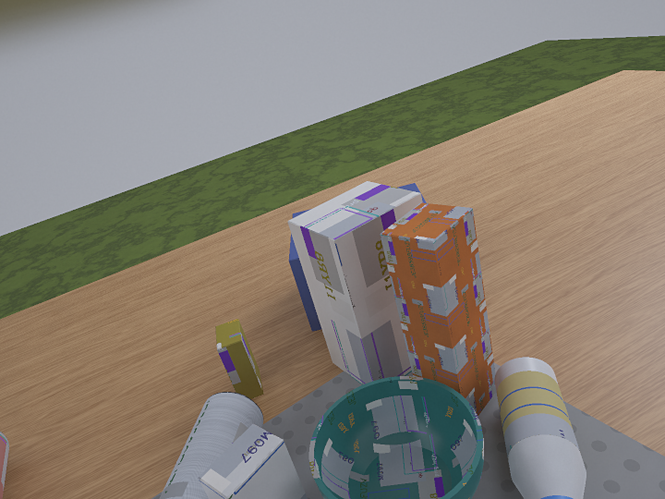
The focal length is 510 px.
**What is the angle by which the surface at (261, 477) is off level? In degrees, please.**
90

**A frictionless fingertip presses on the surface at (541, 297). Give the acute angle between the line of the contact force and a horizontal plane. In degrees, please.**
90

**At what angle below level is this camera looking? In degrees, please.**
26

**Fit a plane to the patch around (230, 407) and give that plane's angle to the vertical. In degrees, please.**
65

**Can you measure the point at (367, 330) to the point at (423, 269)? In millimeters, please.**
105

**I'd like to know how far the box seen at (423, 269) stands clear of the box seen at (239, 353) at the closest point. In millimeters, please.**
158

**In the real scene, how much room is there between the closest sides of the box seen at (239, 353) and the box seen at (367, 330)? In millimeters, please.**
74

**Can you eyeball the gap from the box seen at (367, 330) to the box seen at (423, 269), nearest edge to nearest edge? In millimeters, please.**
30

